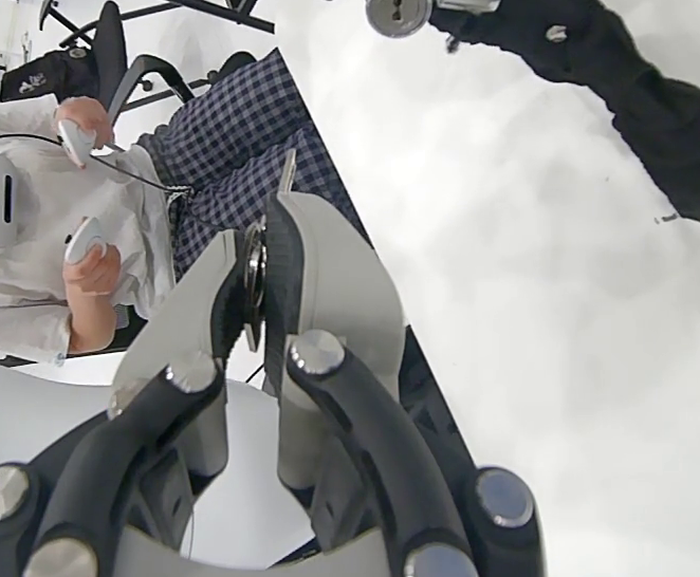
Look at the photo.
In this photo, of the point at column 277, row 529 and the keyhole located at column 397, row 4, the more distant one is the point at column 277, row 529.
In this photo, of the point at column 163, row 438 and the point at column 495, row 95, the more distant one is the point at column 495, row 95.
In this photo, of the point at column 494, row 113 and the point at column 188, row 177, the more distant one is the point at column 188, row 177.
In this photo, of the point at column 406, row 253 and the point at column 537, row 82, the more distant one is the point at column 406, row 253.
